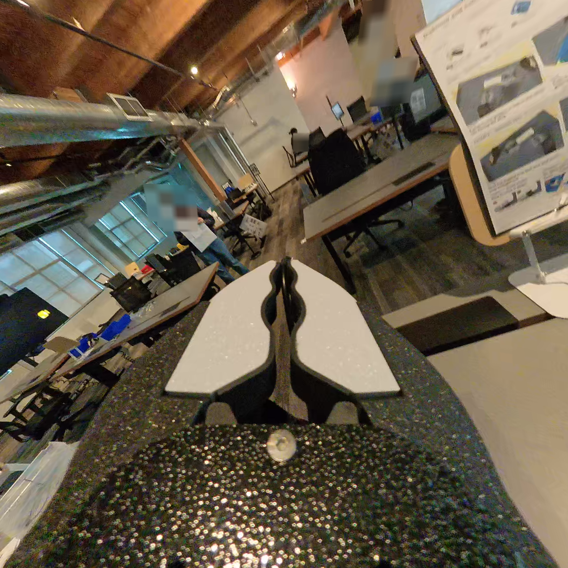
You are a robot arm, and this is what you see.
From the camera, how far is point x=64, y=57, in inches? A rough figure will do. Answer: 97
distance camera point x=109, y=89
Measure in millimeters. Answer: 3595
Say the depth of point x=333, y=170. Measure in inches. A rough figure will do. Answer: 118
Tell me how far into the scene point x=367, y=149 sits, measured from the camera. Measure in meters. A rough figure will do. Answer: 3.72
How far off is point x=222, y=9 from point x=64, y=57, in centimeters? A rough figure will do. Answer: 288
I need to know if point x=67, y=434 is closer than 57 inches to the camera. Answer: no
